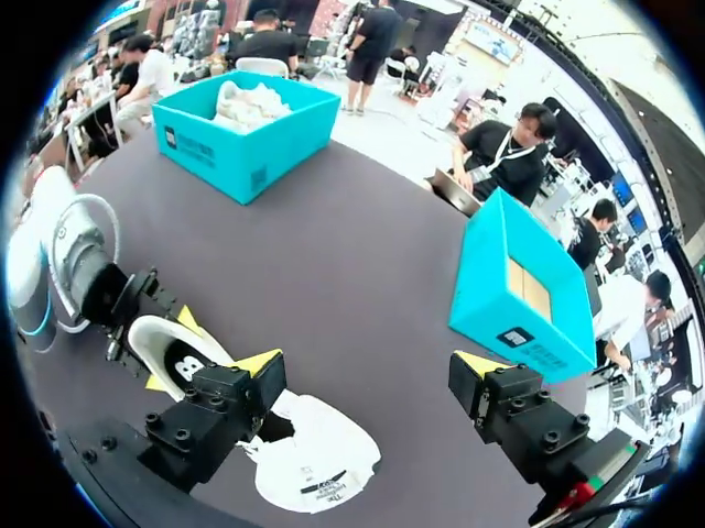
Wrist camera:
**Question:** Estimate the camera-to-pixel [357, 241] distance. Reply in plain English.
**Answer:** Looks like 40.1 cm.

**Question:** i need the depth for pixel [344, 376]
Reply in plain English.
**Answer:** It's 28.3 cm away.

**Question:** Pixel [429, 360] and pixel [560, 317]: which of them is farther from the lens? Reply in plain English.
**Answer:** The more distant is pixel [560, 317].

